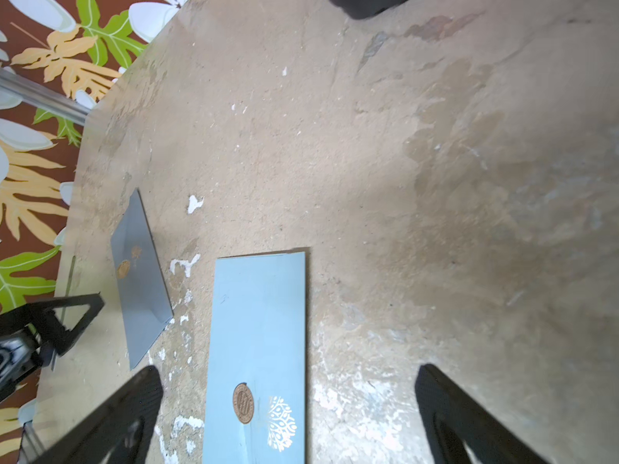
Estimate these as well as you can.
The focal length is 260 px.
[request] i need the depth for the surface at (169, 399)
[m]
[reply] 0.263 metres, roughly.
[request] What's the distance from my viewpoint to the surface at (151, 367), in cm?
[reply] The camera is 8.7 centimetres from the surface at (151, 367).
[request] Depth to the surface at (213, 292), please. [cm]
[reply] I'd estimate 24.9 centimetres.
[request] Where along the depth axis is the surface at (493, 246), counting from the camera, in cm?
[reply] 13.9 centimetres, roughly.
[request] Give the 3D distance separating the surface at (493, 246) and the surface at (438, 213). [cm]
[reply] About 3.0 centimetres apart.
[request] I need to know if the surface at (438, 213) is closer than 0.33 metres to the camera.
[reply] Yes.
